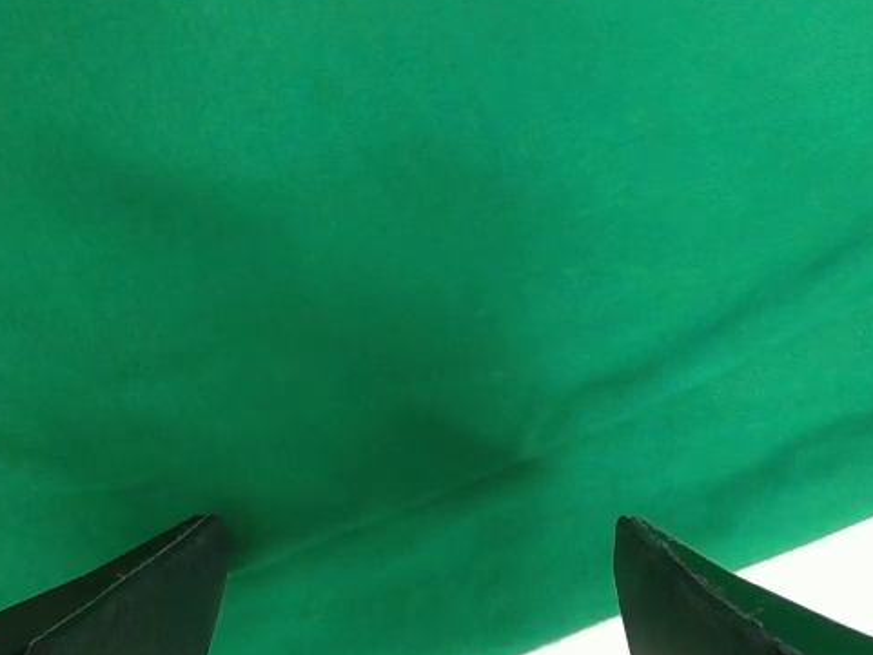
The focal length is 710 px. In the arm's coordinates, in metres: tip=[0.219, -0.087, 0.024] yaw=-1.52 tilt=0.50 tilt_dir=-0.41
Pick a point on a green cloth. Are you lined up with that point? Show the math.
Green cloth: pixel (421, 274)
Where the gripper would land: (405, 501)
Gap right in the picture ≈ 0.004 m
Gap up in the picture ≈ 0.052 m
Picture right, in the arm's axes = (cos(yaw), sin(yaw)) = (cos(-1.52), sin(-1.52)) = (0.051, -0.999)
Picture up, in the arm's axes = (-sin(yaw), cos(yaw)) = (0.999, 0.051)
Move = gap right × picture right + gap up × picture up = 0.004 × (0.051, -0.999) + 0.052 × (0.999, 0.051) = (0.052, -0.001) m
Target = tip + move = (0.219, -0.087) + (0.052, -0.001) = (0.271, -0.088) m
Length of the move = √(0.052² + (-0.001)²) = 0.052 m
Lined up (within 0.02 m)? 0.052 ≥ 0.02, so no
